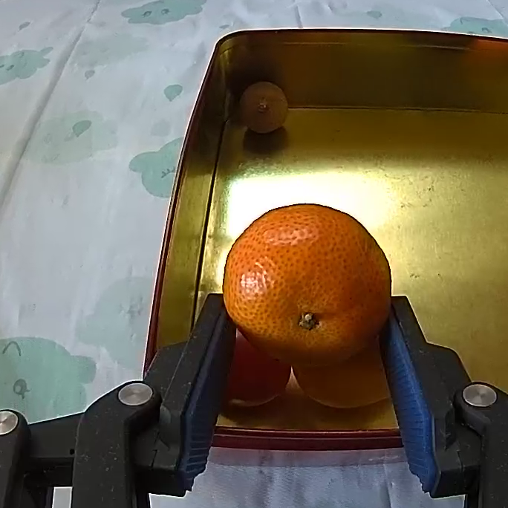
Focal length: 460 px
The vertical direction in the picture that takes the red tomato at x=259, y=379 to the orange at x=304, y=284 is up.
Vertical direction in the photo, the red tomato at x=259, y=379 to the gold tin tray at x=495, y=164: up.
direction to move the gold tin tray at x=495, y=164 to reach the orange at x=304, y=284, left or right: left
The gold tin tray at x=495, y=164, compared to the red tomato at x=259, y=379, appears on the right side in the image.
